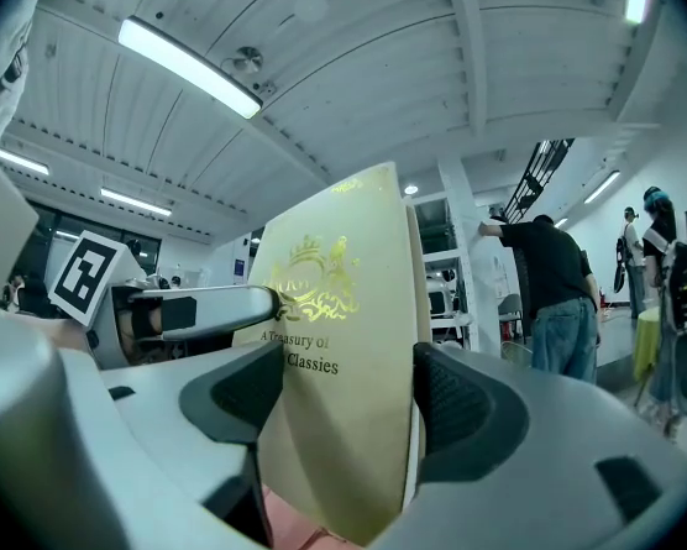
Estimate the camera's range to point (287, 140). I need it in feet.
~5.4 feet
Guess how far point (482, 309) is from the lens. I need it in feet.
~4.0 feet
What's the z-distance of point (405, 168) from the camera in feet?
~6.2 feet
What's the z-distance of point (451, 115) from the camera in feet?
~4.3 feet
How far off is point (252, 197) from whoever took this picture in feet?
~8.9 feet
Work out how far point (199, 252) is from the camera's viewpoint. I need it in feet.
~13.2 feet
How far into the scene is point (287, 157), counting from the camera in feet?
~5.6 feet
